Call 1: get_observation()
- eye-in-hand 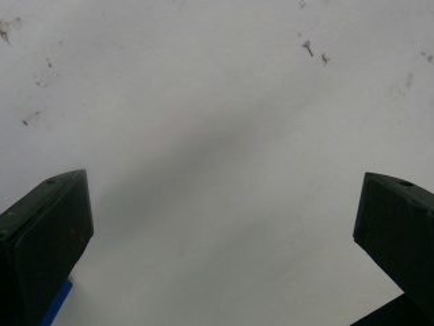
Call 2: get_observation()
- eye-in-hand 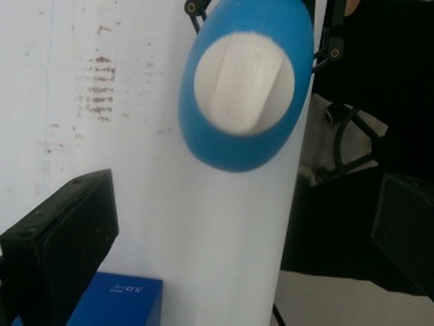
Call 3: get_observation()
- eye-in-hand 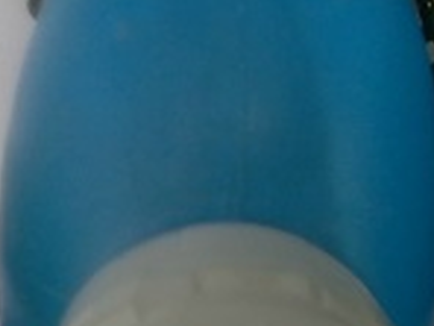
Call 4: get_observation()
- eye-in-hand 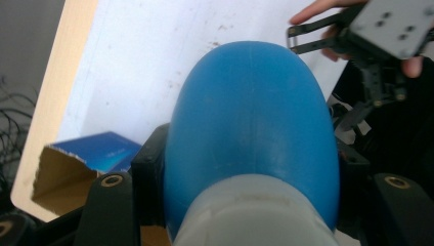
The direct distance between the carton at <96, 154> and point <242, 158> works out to 341mm.
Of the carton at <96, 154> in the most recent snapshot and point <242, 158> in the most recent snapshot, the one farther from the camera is the carton at <96, 154> in the most recent snapshot.
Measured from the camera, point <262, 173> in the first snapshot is 194mm away.
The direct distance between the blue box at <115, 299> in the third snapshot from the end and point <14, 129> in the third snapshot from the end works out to 227mm.
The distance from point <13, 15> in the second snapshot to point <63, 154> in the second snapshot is 163mm.
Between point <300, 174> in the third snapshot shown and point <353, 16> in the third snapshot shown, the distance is 26mm.
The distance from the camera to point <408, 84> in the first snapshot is 195mm.
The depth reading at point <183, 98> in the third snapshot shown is 87mm.
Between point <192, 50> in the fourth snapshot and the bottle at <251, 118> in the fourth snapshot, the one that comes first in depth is the bottle at <251, 118> in the fourth snapshot.
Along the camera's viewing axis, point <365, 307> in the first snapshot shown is 242mm out.
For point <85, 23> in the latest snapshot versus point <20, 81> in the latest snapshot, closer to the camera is point <85, 23> in the latest snapshot.
